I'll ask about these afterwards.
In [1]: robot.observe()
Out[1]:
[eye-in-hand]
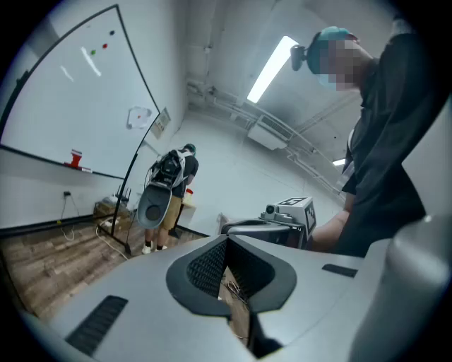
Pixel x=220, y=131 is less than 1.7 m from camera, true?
No.
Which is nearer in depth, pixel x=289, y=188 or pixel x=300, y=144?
Pixel x=300, y=144.
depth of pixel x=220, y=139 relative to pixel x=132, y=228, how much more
Approximately 1.37 m.
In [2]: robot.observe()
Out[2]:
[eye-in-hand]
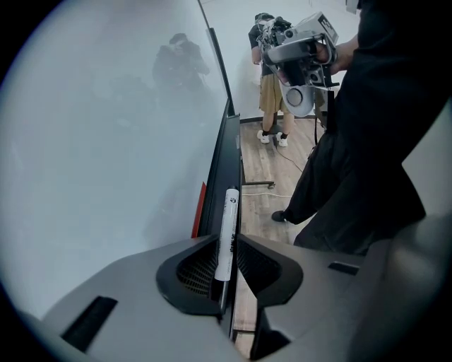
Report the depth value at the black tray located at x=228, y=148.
Approximately 0.21 m.
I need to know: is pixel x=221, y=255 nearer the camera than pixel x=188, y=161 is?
Yes.
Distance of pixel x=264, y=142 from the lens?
Approximately 1.27 m.
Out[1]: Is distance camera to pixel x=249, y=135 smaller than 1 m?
No.
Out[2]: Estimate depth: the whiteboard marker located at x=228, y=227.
Approximately 0.11 m.
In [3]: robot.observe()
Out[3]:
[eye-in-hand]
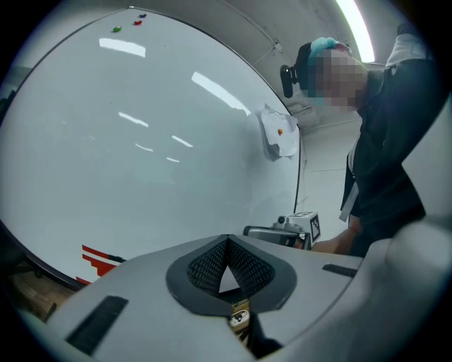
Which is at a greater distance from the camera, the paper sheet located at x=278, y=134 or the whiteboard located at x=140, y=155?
The paper sheet.
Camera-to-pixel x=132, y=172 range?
Approximately 0.15 m.
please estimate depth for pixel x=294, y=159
Approximately 0.49 m.
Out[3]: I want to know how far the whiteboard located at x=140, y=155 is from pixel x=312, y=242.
Approximately 0.39 m.
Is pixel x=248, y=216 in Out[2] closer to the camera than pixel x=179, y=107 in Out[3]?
No.
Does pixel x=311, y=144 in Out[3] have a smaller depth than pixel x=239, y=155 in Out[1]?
Yes.
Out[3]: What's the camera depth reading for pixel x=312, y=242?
Approximately 0.18 m.
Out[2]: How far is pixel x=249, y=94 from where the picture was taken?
Approximately 1.29 m.
